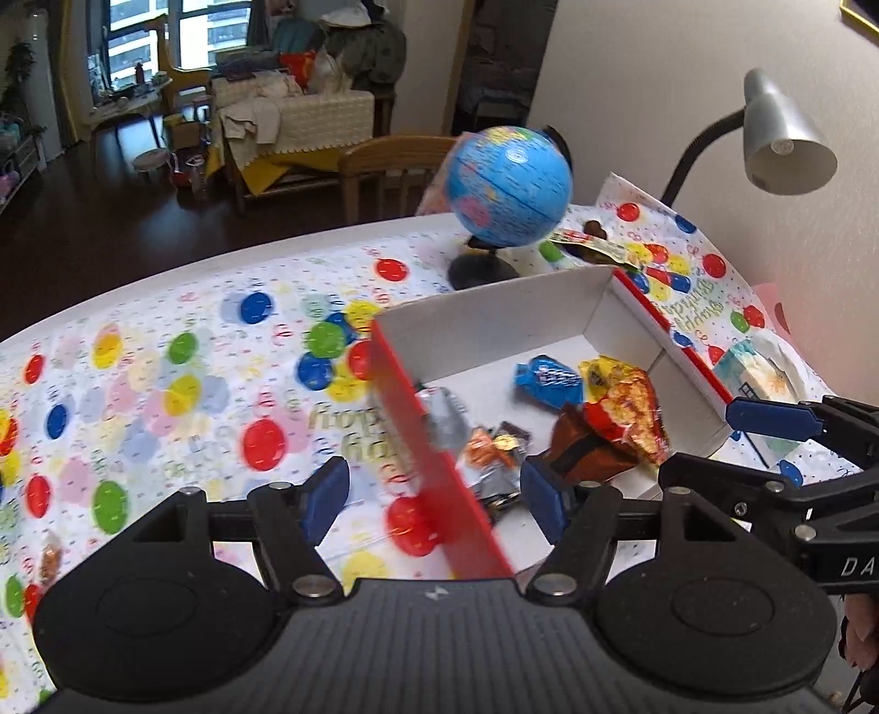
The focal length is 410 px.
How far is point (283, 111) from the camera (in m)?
1.461
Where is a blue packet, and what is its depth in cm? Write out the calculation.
Pixel: (544, 378)
Endpoints: (540, 401), (560, 363)
Size in the image = sqrt((560 - 540)**2 + (401 - 363)**2) = 43 px
Actual size ~ 4.2 cm
Distance from the camera = focal length * actual size / size in the image = 410 * 4.2 / 43 = 40.0 cm
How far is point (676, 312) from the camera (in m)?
0.549
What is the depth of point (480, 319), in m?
0.378
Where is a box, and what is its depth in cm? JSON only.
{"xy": [465, 340], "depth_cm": 38.9}
